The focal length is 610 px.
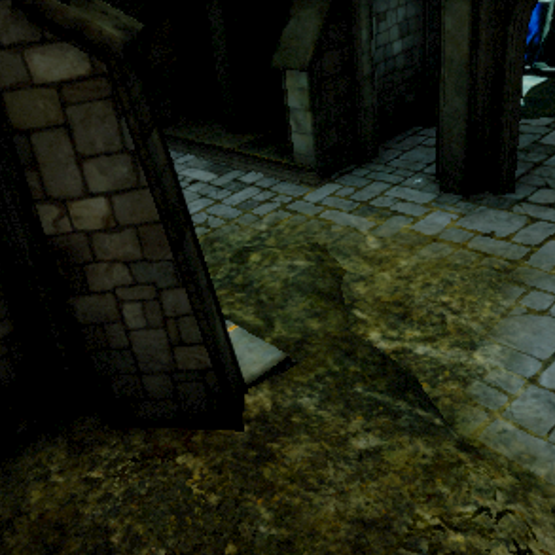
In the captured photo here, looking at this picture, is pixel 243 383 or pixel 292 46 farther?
pixel 292 46

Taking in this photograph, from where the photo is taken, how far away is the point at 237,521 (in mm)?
5772

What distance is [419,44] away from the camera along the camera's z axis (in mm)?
14058

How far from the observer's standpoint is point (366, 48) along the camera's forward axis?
12257 millimetres

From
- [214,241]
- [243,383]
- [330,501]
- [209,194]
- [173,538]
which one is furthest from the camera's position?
[209,194]

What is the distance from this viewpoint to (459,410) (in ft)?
23.8

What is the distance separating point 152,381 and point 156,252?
1.62 metres

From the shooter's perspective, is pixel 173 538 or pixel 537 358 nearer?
pixel 173 538

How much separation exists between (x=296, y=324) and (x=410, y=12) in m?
8.41

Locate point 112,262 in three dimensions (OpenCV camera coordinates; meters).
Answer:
(-1.61, -0.15, 5.66)

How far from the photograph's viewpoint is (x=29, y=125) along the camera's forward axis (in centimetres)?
490

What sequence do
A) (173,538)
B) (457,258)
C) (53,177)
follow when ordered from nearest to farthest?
1. (53,177)
2. (173,538)
3. (457,258)

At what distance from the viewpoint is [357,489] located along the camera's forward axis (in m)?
6.13

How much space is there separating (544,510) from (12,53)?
243 inches

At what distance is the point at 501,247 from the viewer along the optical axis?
1005 cm

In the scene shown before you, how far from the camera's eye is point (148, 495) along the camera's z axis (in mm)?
6024

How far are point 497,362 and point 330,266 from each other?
2.99 meters

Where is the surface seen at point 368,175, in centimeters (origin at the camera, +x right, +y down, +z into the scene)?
(177, -215, 1290)

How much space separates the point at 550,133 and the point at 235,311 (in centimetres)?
847

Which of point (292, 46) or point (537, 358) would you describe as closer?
point (537, 358)

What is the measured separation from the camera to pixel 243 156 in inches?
557

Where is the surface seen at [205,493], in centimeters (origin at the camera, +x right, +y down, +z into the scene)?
(-75, 212, 606)

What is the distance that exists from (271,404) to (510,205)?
6.22m
